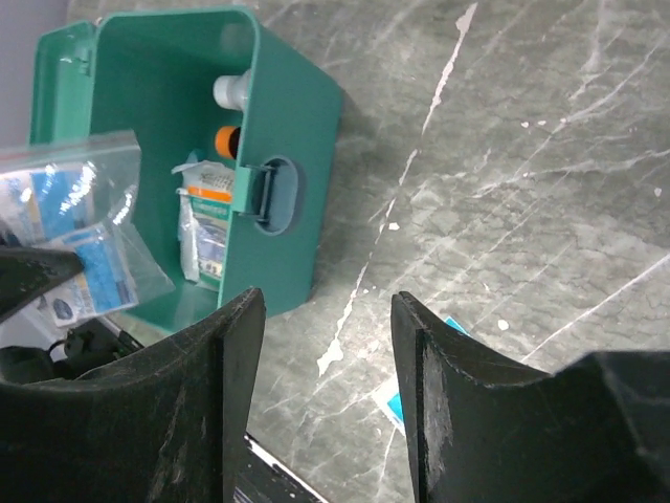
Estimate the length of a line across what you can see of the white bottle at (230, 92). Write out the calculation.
True span ~ 2.7 cm
Endpoints: (229, 108), (232, 75)
Apparent span = sqrt((232 - 229)**2 + (108 - 75)**2) = 33 px
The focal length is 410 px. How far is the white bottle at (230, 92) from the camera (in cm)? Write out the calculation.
Depth = focal length * true span / apparent span = 410 * 2.7 / 33 = 33.5 cm
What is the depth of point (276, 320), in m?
0.40
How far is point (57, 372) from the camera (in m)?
0.42
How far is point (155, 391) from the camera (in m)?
0.06
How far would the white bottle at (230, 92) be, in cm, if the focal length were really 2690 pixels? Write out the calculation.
Depth = focal length * true span / apparent span = 2690 * 2.7 / 33 = 220.1 cm
